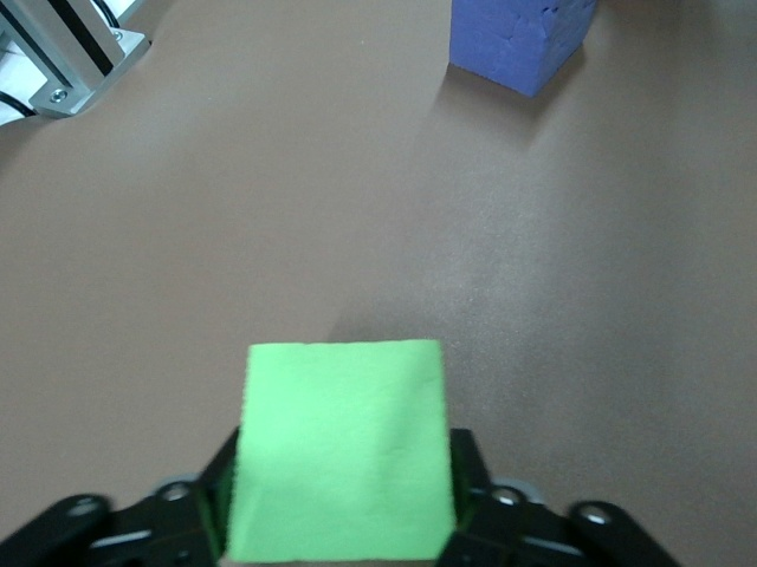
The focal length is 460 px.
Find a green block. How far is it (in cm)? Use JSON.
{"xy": [345, 477], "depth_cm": 12.7}
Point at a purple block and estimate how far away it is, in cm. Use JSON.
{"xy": [511, 41], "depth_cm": 24.5}
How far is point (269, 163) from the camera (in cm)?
26.2
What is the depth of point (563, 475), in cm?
17.5
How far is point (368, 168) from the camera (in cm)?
25.3
